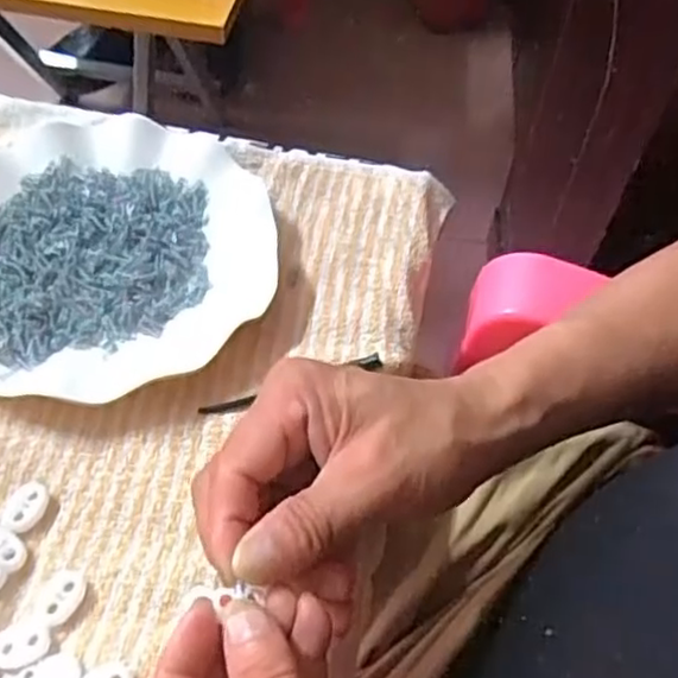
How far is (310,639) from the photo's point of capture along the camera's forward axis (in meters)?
0.274

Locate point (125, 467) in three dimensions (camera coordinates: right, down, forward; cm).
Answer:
(-9.9, 5.8, 35.6)

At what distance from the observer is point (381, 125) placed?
1.438 metres

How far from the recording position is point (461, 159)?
59.59 inches

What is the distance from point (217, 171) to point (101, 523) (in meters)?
0.204

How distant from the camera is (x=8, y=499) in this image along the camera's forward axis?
0.339 metres

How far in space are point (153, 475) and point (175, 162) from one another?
0.186 metres

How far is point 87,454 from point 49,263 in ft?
0.354

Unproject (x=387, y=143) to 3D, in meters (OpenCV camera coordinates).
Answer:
(0.085, -0.368, 1.476)

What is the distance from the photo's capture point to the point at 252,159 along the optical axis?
1.547ft

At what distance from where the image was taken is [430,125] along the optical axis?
1.454m

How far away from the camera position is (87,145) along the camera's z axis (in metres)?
0.448

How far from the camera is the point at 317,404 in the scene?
29.2 centimetres

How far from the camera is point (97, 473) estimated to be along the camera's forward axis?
13.94 inches

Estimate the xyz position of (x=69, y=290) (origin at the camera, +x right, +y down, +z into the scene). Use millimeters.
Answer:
(-139, -25, 397)
